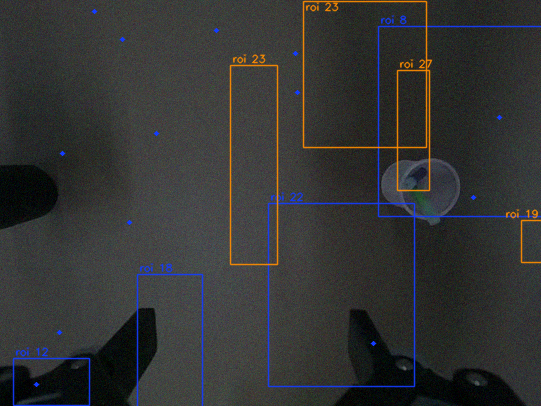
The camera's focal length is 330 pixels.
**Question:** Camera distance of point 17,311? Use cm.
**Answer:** 61.3 centimetres

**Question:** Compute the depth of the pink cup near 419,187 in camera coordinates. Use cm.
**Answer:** 54.3 centimetres

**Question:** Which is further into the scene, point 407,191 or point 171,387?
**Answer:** point 171,387

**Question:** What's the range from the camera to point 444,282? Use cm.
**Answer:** 60.5 centimetres

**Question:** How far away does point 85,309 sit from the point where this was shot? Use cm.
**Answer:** 61.2 centimetres

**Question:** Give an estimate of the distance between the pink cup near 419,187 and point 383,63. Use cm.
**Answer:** 21.4 centimetres

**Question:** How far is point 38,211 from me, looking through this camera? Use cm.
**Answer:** 53.7 centimetres

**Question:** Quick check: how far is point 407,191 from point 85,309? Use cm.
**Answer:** 61.0 centimetres

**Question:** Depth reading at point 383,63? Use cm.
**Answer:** 54.2 centimetres

